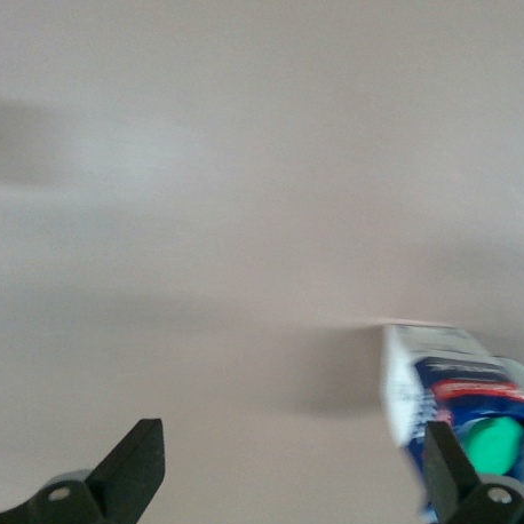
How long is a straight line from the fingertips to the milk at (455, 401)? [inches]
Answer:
~5.4 inches
